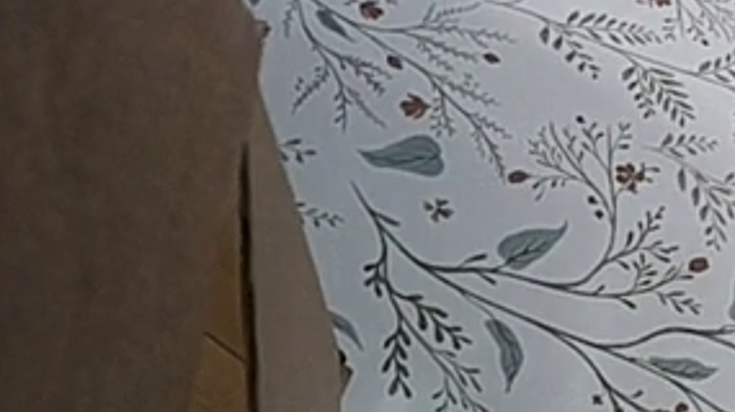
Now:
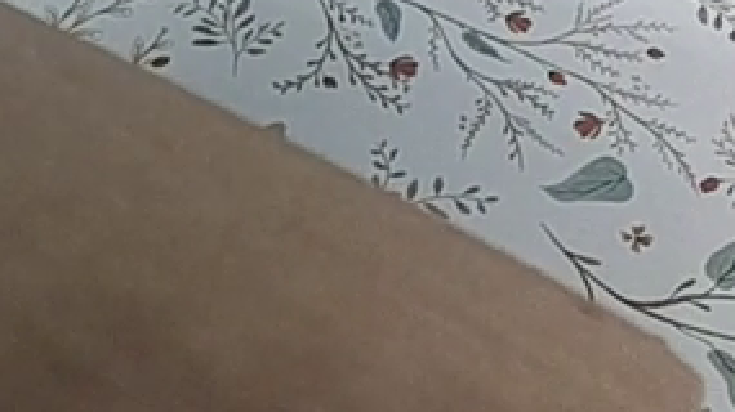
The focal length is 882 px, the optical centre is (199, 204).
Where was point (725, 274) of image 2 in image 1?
[517, 256]
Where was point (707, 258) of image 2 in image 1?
[502, 239]
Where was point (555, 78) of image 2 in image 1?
[393, 62]
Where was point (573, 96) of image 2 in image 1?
[406, 80]
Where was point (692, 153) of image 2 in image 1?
[506, 147]
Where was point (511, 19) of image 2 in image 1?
[365, 6]
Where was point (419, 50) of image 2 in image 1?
[274, 17]
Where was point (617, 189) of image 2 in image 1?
[429, 165]
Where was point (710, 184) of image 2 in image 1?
[518, 176]
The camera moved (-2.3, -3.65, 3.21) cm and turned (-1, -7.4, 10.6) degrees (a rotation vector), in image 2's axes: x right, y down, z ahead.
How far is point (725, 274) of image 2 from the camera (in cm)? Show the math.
Match in image 1: (517, 256)
Lens distortion: too large to triangulate
Depth: about 27.3 cm
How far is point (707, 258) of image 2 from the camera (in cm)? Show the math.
Match in image 1: (502, 239)
Lens distortion: too large to triangulate
Depth: about 27.7 cm
